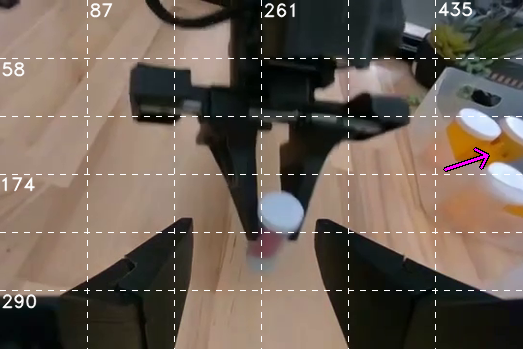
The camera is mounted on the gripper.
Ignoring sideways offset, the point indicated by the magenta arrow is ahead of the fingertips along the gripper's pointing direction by 24.4 centimetres.
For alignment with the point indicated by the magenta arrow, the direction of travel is right.
